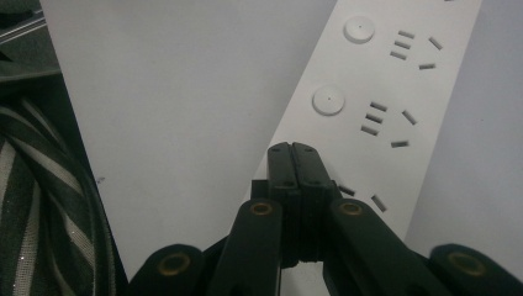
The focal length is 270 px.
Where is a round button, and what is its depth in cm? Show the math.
Pixel: (328, 100)
Edges: (312, 100), (344, 100)
Size in pixels = 344 - 312 = 32 px
True size ~ 1.5 cm
Distance = focal length * true size / size in pixels = 270 * 1.5 / 32 = 12.7 cm
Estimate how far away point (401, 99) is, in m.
0.126
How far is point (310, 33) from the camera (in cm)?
17.5
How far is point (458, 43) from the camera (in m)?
0.131
